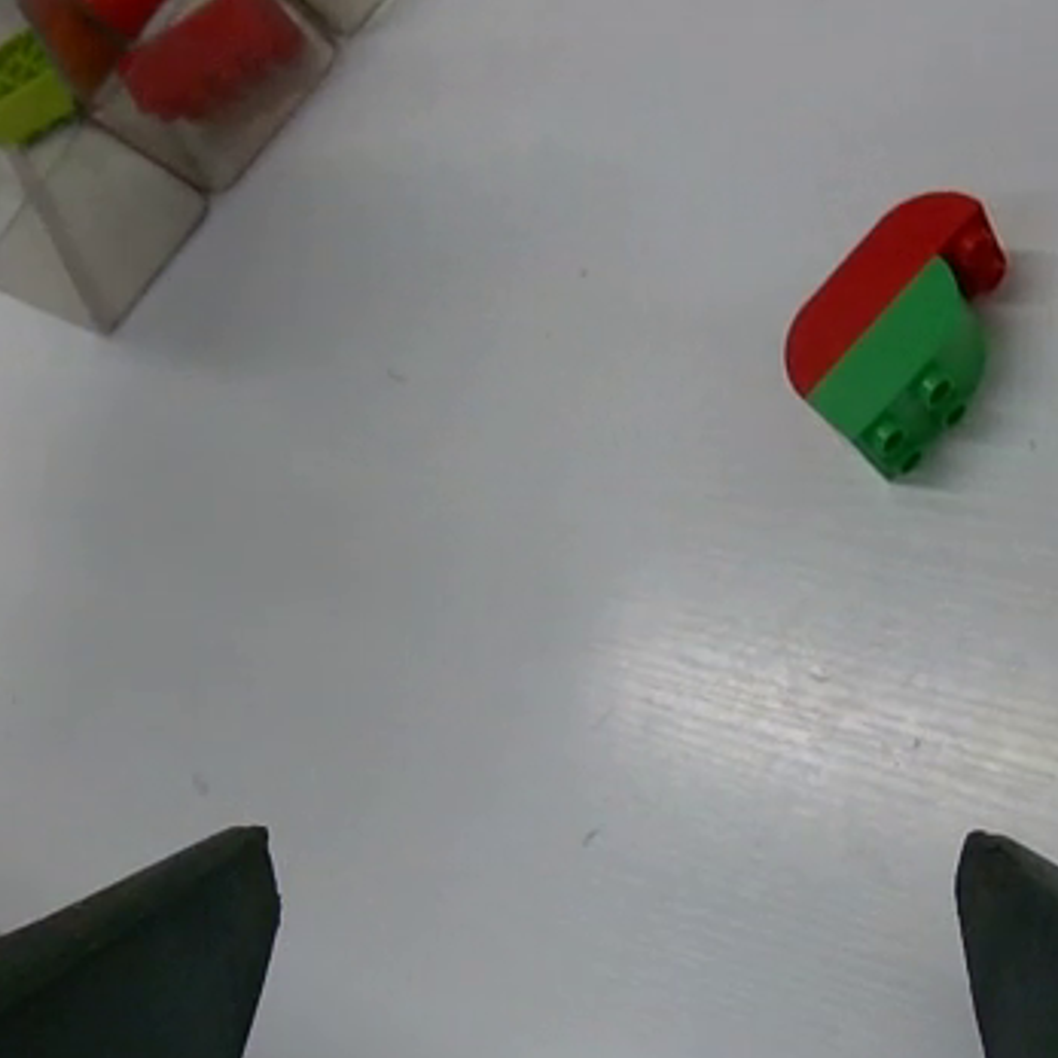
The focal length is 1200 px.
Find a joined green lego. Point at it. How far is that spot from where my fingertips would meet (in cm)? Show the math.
Where the fingertips would meet: at (610, 862), depth ≈ 14.9 cm
Joined green lego: at (907, 379), depth ≈ 29.3 cm
Forward = object depth - fingertip depth = 29.3 - 14.9 = 14.4 cm
Right of the fingertips ≈ 6.7 cm
Down from the fingertips ≈ -10.0 cm
Distance = √(forward² + right² + down²) = √(14.4² + 6.7² + (-10.0)²) = 18.8 cm
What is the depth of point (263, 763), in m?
0.42
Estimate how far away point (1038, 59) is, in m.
0.32
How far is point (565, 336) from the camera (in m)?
0.38
